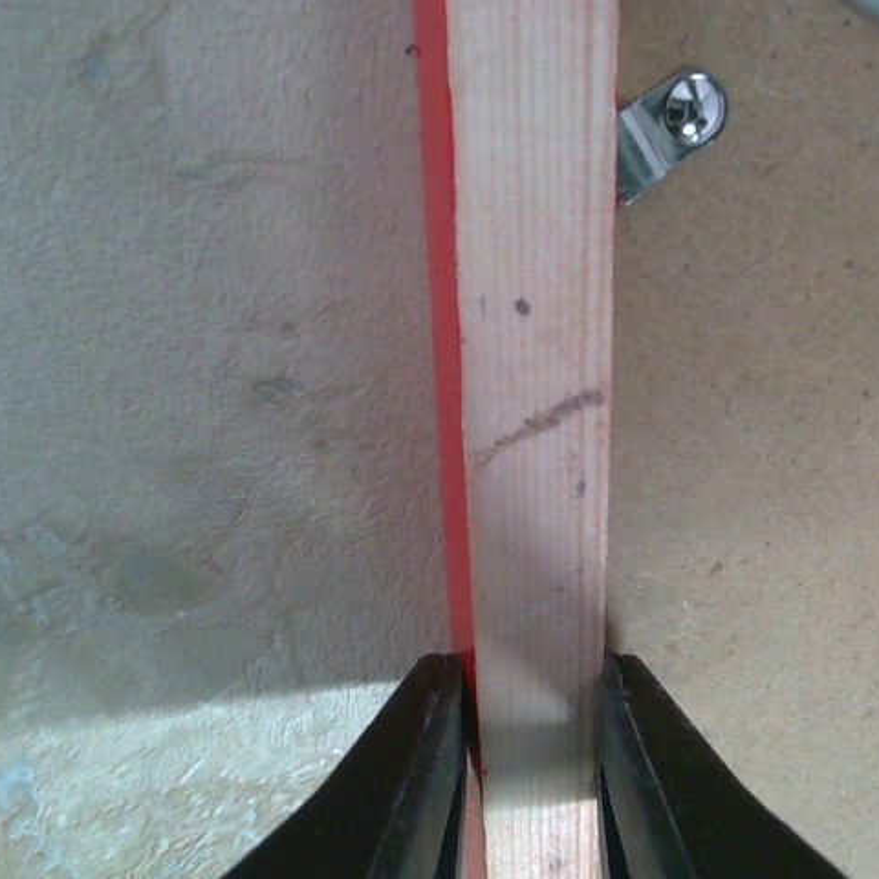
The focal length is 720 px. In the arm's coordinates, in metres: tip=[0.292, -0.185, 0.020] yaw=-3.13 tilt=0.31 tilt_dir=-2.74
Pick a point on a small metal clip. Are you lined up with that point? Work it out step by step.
Small metal clip: at (680, 114)
Spot straight below the gripper: (532, 695)
Error right in the image ≈ 0.017 m
Error up in the image ≈ 0.071 m
Image right, in the arm's axes = (cos(yaw), sin(yaw)) = (cos(-3.13), sin(-3.13)) = (-1.000, -0.012)
Image up, in the arm's axes = (-sin(yaw), cos(yaw)) = (0.012, -1.000)
Move = error right * image right + error up * image up = 0.017 * (-1.000, -0.012) + 0.071 * (0.012, -1.000) = (-0.016, -0.071) m
New position = tip + move = (0.292, -0.185) + (-0.016, -0.071) = (0.276, -0.256) m
Length of the move = sqrt((-0.016)^2 + (-0.071)^2) = 0.073 m
Lined up (within 0.02 m)? 0.073 >= 0.02, so no
